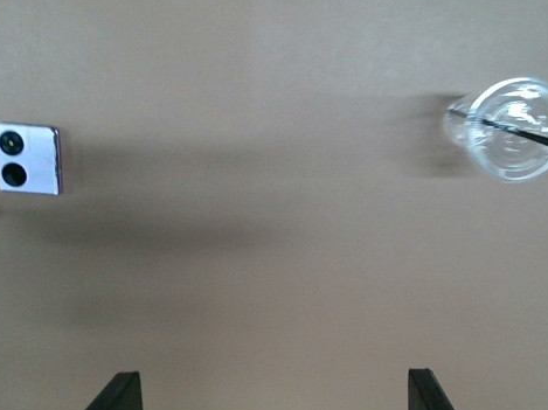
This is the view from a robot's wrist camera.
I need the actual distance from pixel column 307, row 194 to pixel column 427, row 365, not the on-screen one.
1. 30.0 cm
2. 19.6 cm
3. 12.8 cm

1. 30.0 cm

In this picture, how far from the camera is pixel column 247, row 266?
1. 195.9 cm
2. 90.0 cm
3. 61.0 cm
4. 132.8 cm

3. 61.0 cm

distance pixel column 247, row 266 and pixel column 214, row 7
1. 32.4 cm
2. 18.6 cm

1. 32.4 cm

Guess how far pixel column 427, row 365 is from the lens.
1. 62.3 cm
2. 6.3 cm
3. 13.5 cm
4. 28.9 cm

1. 62.3 cm

